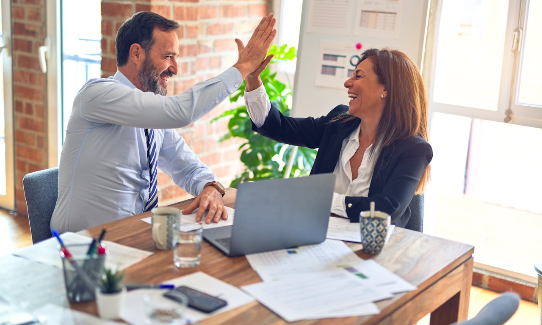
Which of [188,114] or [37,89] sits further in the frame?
[37,89]

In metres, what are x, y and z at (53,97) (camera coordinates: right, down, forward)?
(-1.36, -0.41, 3.54)

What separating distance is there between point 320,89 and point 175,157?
3.62ft

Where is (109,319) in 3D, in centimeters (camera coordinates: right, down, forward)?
(-31, 30, 107)

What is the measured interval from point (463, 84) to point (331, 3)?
2.81ft

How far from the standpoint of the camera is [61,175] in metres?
1.92

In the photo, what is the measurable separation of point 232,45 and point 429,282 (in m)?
2.53

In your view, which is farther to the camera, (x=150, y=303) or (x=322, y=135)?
(x=322, y=135)

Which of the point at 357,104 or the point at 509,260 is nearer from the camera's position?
the point at 357,104

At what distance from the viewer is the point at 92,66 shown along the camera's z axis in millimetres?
3525

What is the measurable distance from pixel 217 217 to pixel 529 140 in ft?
8.61

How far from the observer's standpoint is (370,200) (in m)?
1.78

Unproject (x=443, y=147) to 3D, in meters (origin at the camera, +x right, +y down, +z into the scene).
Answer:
(1.14, -0.10, 3.74)

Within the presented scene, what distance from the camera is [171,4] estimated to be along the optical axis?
300 cm

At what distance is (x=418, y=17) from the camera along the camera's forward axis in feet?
8.84

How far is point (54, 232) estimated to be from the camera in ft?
4.26

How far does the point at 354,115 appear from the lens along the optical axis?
7.13 feet

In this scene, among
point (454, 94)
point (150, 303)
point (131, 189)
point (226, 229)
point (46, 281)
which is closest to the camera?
point (150, 303)

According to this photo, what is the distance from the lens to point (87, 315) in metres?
1.09

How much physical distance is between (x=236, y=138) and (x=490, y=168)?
170 cm

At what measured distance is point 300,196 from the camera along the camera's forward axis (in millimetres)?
1439

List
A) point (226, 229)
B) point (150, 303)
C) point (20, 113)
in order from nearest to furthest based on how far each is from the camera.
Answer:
point (150, 303) < point (226, 229) < point (20, 113)

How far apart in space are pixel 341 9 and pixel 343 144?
1012 mm
